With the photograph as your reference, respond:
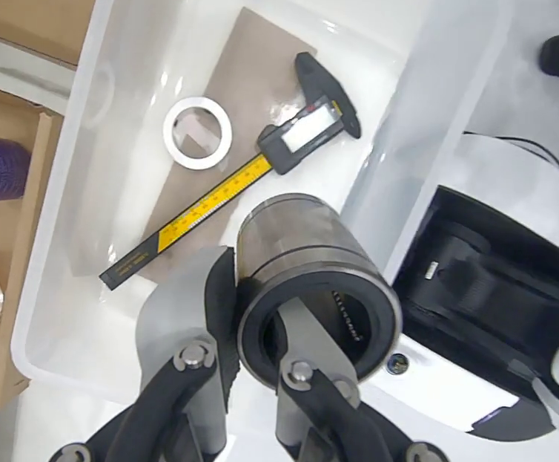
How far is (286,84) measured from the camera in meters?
0.281

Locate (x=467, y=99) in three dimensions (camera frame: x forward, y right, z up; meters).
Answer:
(0.204, 0.101, 0.070)

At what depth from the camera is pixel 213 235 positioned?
287 millimetres

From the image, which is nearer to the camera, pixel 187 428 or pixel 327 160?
pixel 187 428

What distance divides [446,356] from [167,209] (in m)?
0.719

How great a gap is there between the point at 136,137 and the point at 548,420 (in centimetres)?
106.1

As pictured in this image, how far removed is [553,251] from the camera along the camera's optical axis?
0.730 metres

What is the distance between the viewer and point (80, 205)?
221 millimetres

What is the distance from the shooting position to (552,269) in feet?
2.493

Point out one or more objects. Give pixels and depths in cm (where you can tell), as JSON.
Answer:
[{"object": "white ring", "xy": [197, 130]}, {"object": "brown card", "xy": [249, 56], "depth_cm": 27.6}, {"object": "digital caliper", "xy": [255, 160], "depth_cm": 27.5}, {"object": "steel cylindrical bearing", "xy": [310, 274], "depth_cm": 11.1}, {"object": "clear plastic bin", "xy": [448, 72]}]

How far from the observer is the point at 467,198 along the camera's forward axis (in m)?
0.718

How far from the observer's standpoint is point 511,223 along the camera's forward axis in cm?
72.5

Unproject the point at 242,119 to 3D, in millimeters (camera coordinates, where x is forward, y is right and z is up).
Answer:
(280, -28, 83)

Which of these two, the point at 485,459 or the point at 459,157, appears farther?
the point at 485,459

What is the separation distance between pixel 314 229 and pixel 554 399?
477mm

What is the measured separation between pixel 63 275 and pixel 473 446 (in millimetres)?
1428

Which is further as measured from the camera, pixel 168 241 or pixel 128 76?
pixel 168 241

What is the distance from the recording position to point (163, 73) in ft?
0.885
